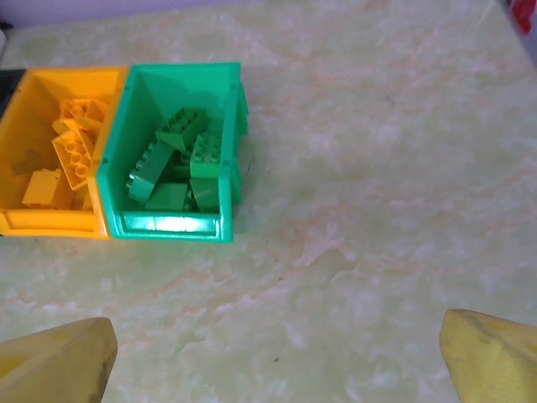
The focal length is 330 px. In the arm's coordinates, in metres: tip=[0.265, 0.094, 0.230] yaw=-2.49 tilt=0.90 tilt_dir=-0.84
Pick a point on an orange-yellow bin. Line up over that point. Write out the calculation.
Orange-yellow bin: at (27, 133)
Where the gripper would land: (301, 352)
Error right in the picture ≈ -0.281 m
Error up in the picture ≈ 0.217 m
Picture right, in the arm's axes = (cos(yaw), sin(yaw)) = (cos(-2.49), sin(-2.49)) = (-0.795, -0.606)
Picture up, in the arm's axes = (-sin(yaw), cos(yaw)) = (0.606, -0.795)
Move = error right × picture right + error up × picture up = -0.281 × (-0.795, -0.606) + 0.217 × (0.606, -0.795) = (0.355, -0.002) m
Goal = tip + move = (0.265, 0.094) + (0.355, -0.002) = (0.620, 0.092) m
Length of the move = √(0.355² + (-0.002)²) = 0.355 m
Lined up before moving (within 0.02 m)? 0.355 ≥ 0.02, so no
